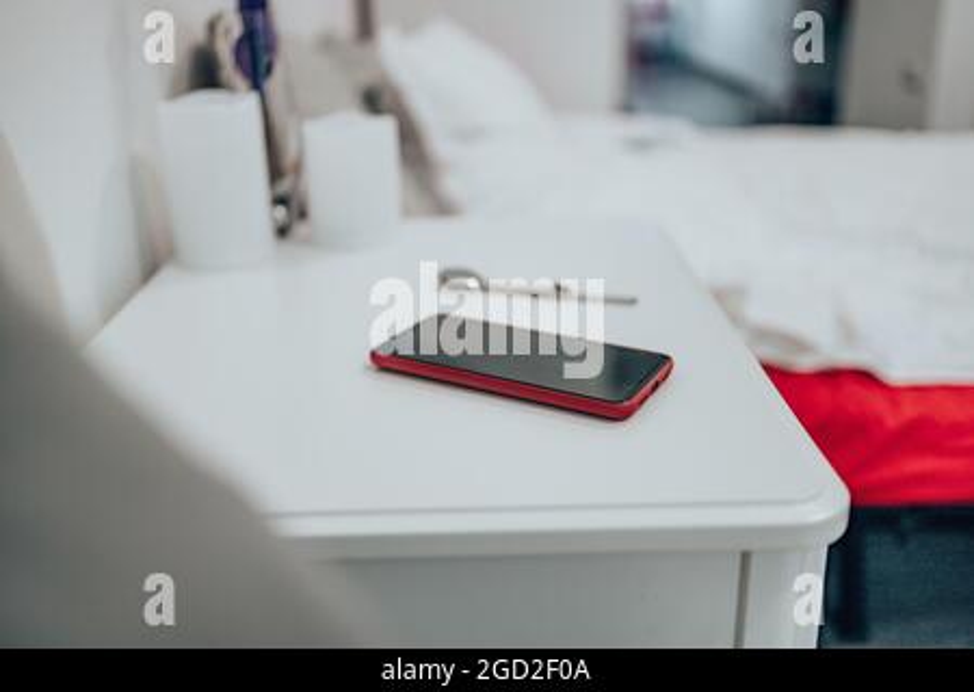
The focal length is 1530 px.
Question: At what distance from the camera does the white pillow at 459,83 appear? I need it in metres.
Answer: 1.698

